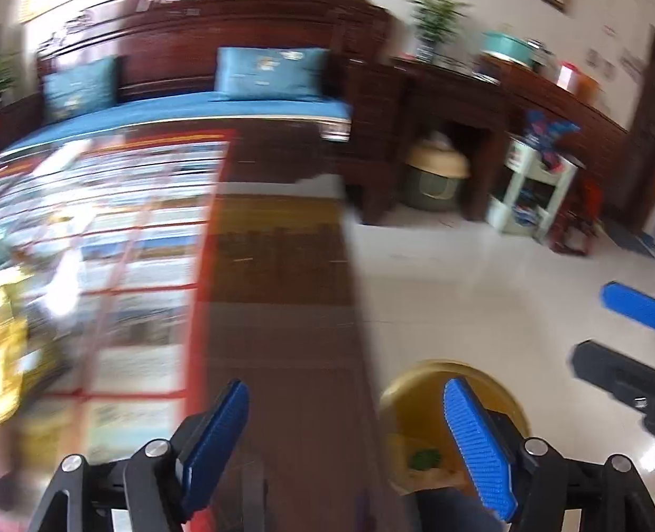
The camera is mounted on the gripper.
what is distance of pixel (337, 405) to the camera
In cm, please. Roughly 18.9 cm from the viewpoint.
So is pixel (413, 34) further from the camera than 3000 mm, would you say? no
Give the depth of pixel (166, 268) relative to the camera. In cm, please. Pixel (166, 268) sits about 26.9 cm away.
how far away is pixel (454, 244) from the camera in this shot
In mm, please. That's 1374 mm.
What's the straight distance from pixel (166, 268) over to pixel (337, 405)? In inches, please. Close to 7.6 in.
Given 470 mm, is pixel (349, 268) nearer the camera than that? yes
